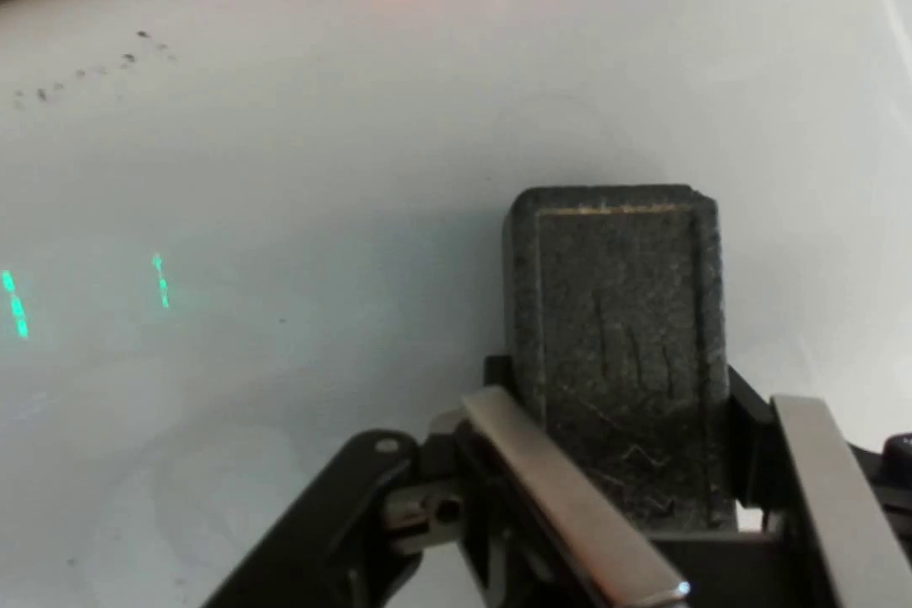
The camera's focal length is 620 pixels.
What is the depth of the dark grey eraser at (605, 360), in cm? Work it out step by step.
True size ≈ 4.9 cm
Endpoints: (511, 364), (726, 355)
Size in the image = √((726 - 511)² + (364 - 355)²) = 215 px
Distance = focal length × true size / size in the image = 620 × 4.9 / 215 = 14.1 cm
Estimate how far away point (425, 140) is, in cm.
17.8
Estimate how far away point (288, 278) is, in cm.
17.4
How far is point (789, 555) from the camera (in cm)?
8.9
